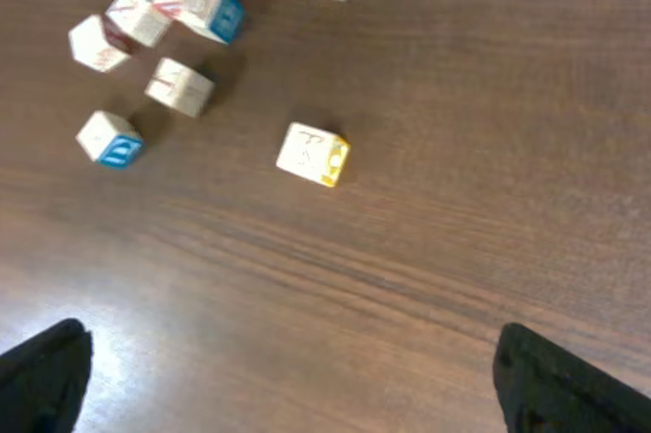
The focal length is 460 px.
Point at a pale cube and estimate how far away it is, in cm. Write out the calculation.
Pixel: (111, 140)
Edges: (89, 120), (131, 162)
Span in the image = sqrt((131 - 89)**2 + (162 - 120)**2) = 59 px
Physical span ~ 4.5 cm
Distance from the camera = focal length * physical span / span in the image = 460 * 4.5 / 59 = 35.1 cm
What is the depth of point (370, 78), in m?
0.306
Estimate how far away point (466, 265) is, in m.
0.264
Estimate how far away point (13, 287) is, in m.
0.405
